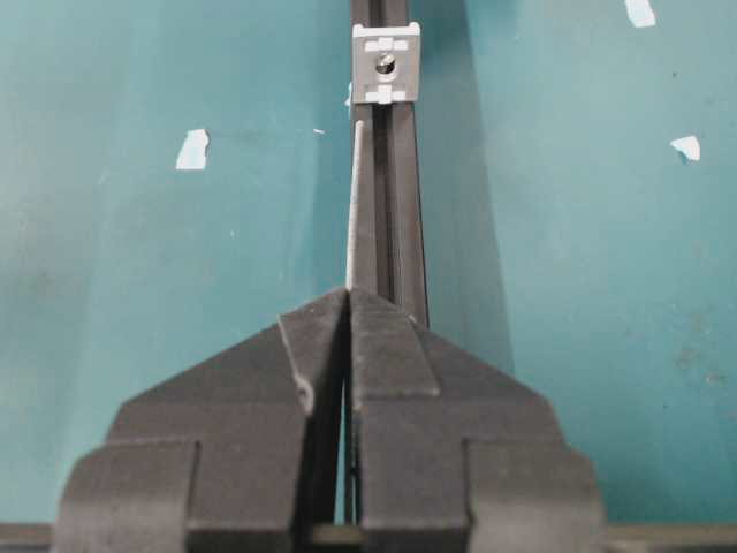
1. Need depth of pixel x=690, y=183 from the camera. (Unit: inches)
10.3
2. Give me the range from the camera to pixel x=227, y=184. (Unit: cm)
26.4
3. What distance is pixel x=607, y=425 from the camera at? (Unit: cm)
21.7
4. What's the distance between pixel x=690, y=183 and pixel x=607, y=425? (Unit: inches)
3.9
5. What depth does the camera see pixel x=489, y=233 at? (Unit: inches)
9.9
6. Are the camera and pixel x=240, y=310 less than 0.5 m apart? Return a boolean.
True
